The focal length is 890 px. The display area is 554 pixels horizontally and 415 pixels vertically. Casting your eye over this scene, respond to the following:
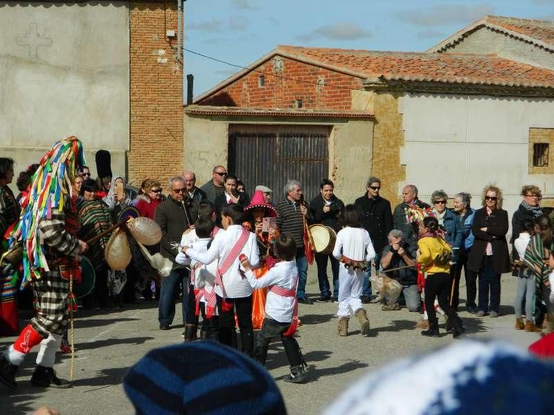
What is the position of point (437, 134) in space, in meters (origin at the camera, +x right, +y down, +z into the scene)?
(3.99, -1.82, 22.03)

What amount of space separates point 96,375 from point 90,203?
3.83 metres

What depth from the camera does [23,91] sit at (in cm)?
1864

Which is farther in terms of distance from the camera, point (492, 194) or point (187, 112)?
point (187, 112)

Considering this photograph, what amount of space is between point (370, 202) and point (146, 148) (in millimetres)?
7454

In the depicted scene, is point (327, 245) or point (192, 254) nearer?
point (192, 254)

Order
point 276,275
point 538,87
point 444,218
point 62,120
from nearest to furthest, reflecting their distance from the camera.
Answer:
point 276,275 < point 444,218 < point 62,120 < point 538,87

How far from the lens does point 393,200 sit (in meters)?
21.2

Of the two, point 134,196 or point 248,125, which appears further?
point 248,125

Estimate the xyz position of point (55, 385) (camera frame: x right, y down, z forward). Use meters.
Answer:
(-1.86, 1.50, 7.42)

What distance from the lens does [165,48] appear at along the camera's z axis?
63.0 ft

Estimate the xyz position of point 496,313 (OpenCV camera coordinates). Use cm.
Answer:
(292, 141, 1175)

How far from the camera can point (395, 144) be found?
21.3m

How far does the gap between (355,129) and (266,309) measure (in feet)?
44.0

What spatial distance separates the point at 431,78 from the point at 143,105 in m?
7.16

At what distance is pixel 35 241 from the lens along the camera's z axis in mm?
7039

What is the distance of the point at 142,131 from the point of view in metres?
19.1

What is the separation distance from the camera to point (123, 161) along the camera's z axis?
18906 mm

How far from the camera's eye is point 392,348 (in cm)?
945

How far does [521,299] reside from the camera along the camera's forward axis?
424 inches

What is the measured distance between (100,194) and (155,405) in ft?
36.0

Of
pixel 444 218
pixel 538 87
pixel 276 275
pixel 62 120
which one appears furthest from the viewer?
pixel 538 87

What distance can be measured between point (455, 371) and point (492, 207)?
37.4 ft
